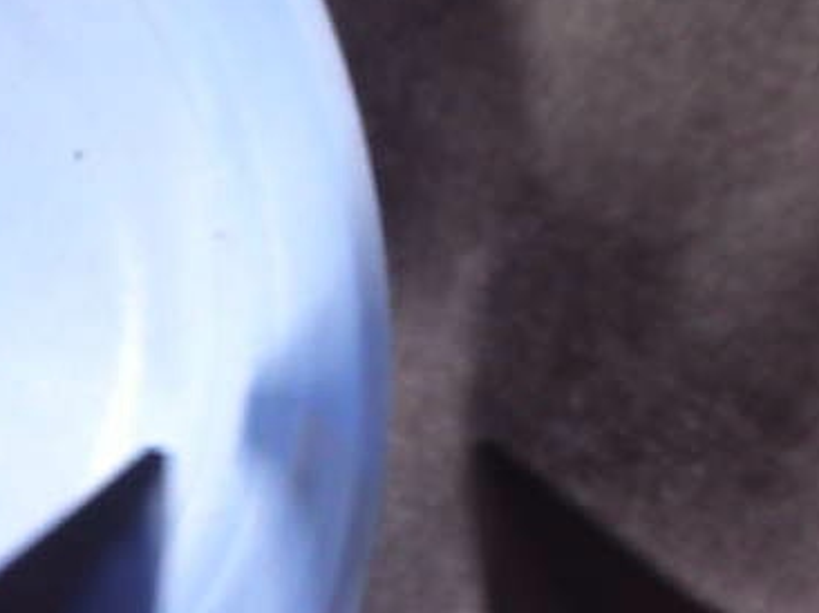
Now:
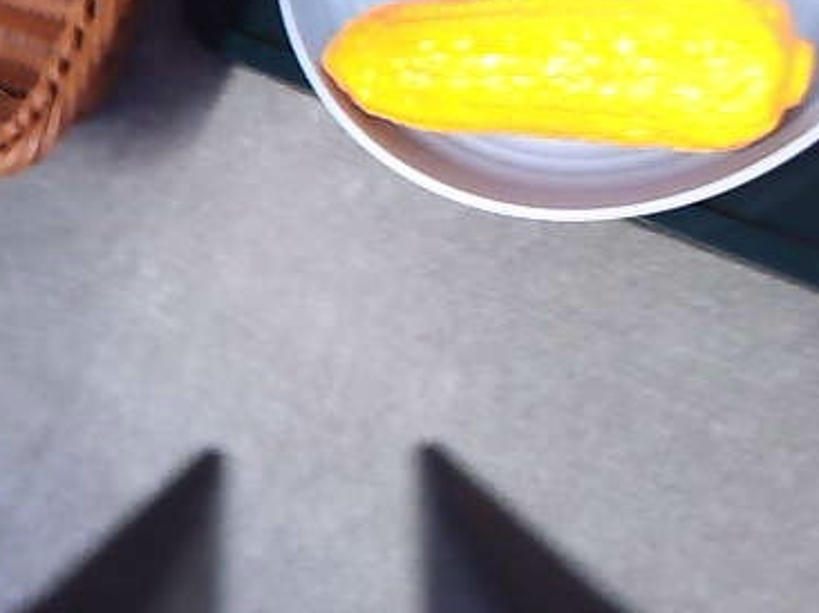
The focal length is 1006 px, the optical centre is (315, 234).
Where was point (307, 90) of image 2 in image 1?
out of view
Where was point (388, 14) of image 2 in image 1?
out of view
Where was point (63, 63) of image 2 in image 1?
out of view
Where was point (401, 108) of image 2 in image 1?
out of view
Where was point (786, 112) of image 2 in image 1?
out of view
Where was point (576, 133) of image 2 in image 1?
out of view
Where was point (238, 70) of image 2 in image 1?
out of view
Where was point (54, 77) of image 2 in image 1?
out of view
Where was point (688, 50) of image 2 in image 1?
out of view
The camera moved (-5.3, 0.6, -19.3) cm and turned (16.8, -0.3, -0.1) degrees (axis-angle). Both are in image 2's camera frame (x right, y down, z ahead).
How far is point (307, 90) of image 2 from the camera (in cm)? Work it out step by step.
Match in image 1: out of view, so can't triangulate
Estimated depth ≈ 35.1 cm
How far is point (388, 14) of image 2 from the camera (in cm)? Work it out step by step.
Match in image 1: out of view, so can't triangulate
Estimated depth ≈ 31.3 cm
